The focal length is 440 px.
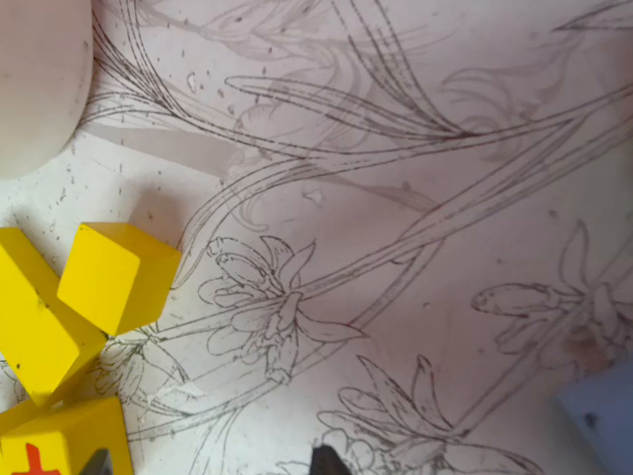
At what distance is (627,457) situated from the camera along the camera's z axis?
0.11m

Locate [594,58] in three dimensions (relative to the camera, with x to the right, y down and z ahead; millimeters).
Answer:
(63, -40, 121)

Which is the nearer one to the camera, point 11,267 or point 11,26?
point 11,26

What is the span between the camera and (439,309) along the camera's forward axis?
12.9cm

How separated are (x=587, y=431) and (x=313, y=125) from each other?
0.303 ft

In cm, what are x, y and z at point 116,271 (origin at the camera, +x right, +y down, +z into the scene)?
(-5.9, 0.9, 11.9)

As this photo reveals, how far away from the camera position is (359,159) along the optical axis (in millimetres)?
131

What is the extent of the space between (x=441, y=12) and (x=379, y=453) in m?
0.11

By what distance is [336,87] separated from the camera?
0.13 metres

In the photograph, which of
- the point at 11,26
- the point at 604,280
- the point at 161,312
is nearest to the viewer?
the point at 11,26

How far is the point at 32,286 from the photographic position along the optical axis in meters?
0.14

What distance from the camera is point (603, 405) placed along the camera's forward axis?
0.356 ft

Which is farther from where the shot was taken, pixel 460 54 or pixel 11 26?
pixel 460 54

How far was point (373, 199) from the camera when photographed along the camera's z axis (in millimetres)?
131

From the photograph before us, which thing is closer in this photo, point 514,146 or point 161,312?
point 514,146

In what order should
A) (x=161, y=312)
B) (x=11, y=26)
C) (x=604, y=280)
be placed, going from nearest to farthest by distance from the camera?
(x=11, y=26) < (x=604, y=280) < (x=161, y=312)

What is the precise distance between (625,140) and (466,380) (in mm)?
64

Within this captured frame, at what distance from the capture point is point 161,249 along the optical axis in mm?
135

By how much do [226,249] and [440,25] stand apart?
0.08m

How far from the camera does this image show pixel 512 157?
4.91 inches

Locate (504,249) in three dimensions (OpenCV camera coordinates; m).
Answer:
(0.045, 0.002, 0.126)

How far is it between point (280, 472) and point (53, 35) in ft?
0.47
